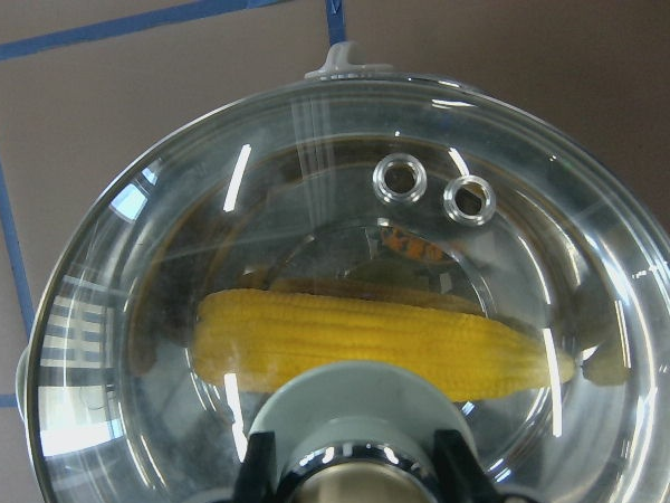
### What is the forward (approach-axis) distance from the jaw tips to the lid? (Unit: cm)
7.0 cm in the pointing direction.

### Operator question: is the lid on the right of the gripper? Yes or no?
No.

